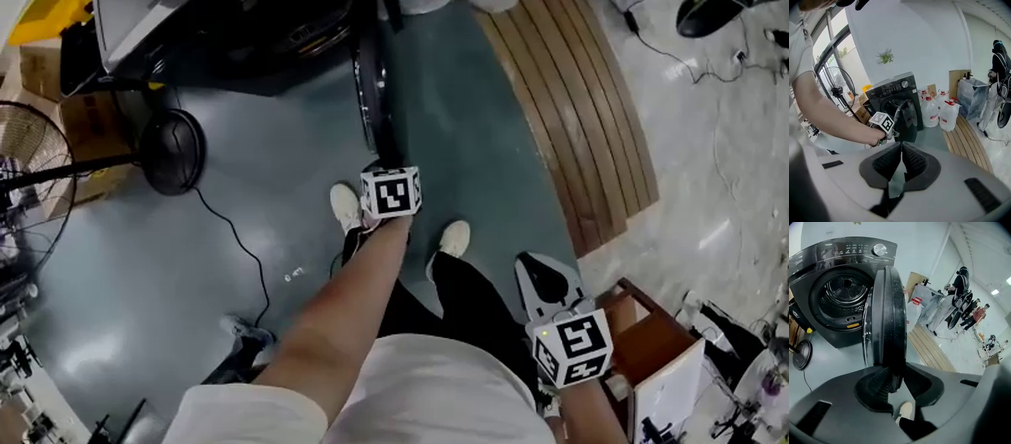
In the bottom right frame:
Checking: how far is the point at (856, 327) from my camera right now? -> Roughly 49.7 centimeters from the viewpoint.
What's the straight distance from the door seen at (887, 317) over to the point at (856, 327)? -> Just about 54.9 centimeters.
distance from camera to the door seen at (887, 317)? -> 7.9 centimeters.
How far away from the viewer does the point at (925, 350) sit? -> Its depth is about 97.5 centimeters.
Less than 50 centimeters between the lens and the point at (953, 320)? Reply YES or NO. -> NO
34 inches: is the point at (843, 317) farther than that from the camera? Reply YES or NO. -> NO
